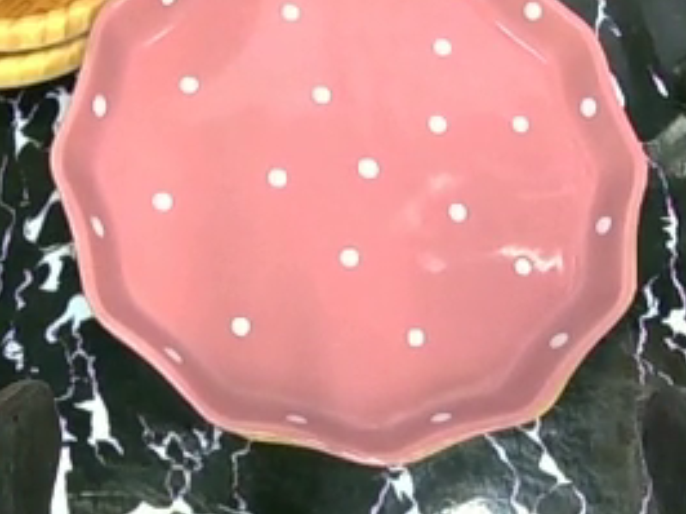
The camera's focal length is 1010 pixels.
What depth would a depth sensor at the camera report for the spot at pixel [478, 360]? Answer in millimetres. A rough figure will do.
Approx. 333 millimeters

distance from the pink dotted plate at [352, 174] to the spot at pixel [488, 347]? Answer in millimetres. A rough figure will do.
Approx. 75 millimeters

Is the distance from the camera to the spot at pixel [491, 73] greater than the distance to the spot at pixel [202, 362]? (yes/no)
Yes

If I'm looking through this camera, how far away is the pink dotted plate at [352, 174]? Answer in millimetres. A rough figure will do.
Approx. 345 millimeters

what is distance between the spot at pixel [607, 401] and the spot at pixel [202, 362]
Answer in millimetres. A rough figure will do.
Approx. 147 millimeters

